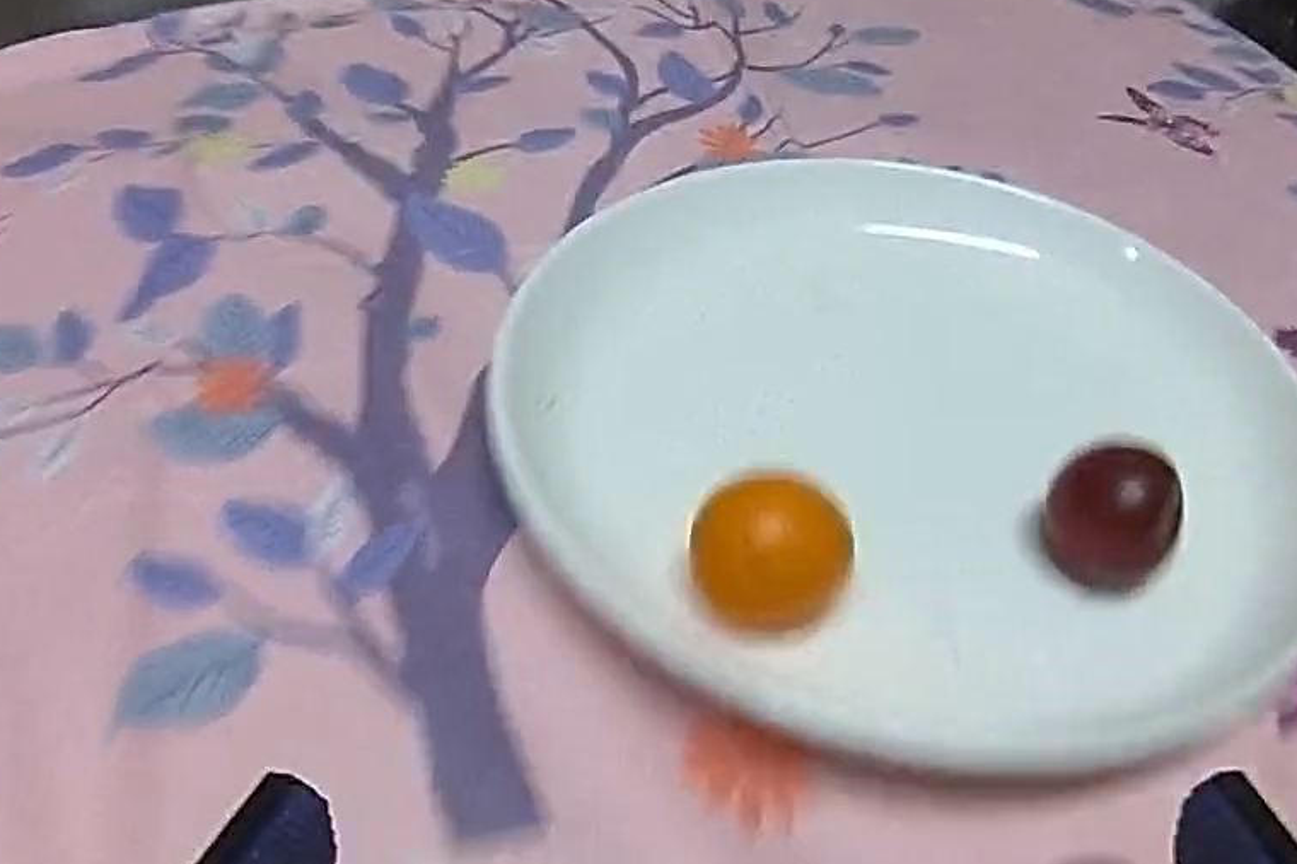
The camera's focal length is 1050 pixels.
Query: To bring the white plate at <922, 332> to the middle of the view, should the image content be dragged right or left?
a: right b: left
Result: b
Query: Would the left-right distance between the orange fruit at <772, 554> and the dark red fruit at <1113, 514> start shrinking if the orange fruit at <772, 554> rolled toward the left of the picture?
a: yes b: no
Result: b
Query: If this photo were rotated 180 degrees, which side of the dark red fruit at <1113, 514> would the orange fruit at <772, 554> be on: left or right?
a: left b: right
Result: b
